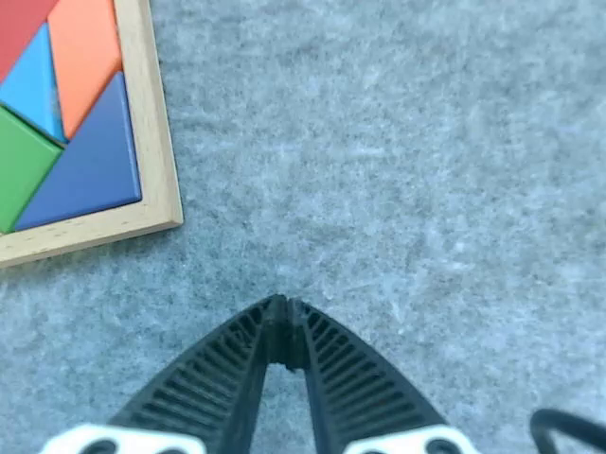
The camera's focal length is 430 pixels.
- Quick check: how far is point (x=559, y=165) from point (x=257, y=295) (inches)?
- 4.1 inches
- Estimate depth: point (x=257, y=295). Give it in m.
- 0.140 meters
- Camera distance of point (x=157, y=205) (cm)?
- 14.1 centimeters
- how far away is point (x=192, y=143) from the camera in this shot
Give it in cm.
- 15.1 centimeters
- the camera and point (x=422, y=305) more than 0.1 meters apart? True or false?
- true
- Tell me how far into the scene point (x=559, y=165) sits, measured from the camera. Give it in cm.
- 13.2 centimeters
